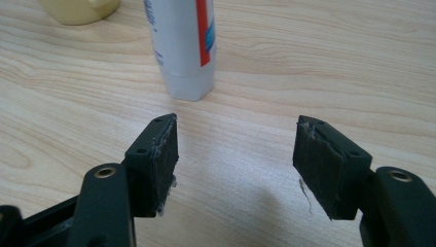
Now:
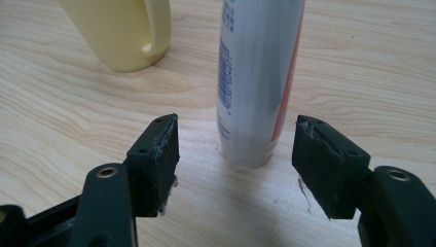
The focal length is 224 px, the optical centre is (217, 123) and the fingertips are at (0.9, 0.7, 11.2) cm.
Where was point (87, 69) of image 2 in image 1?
[34, 22]
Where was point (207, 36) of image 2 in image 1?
out of view
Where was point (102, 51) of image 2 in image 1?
[50, 6]
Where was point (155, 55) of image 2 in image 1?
[103, 6]
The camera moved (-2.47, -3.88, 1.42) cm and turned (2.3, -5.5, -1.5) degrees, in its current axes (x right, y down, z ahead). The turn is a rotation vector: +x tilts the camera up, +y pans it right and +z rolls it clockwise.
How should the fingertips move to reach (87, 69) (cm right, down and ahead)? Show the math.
Match in image 1: (34, 22)
Lens distortion: small
Without the rotation = (34, 22) rotated by (-2.3, 5.5, 1.5) degrees = (72, 35)
Parallax in y = 35 - 69 = -34 px
Pixels from centre = 35 - 123 = -88 px
Depth = (focal length * move down - pixels from centre * move ahead) / parallax = (224 * (-3.88) - (-88) * 1.42) / (-34) = (-869.12 - (-124.96)) / (-34) = -744.16 / (-34) = 21.9 cm
Right of the camera = (x - centre x) * depth / focal length = (87 - 217) * 21.9 / 224 = -12.7 cm
Down from the camera = (y - centre y) * depth / focal length = (69 - 123) * 21.9 / 224 = -5.3 cm
Offset = (right, down, depth) - fingertips = (-12.7, -5.3, 21.9) - (0.9, 0.7, 11.2) = (-13.6, -6.0, 10.7) cm
Is that point where the fingertips would close? no
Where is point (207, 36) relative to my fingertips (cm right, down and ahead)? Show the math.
Match in image 1: out of view, so can't triangulate
Estimated depth ~ 23.9 cm
Right of the camera = (x - centre x) * depth / focal length = (207 - 217) * 23.9 / 224 = -1.1 cm
Down from the camera = (y - centre y) * depth / focal length = (36 - 123) * 23.9 / 224 = -9.3 cm
Offset = (right, down, depth) - fingertips = (-1.1, -9.3, 23.9) - (0.9, 0.7, 11.2) = (-2.0, -10.0, 12.7) cm
Is that point where the fingertips would close? no
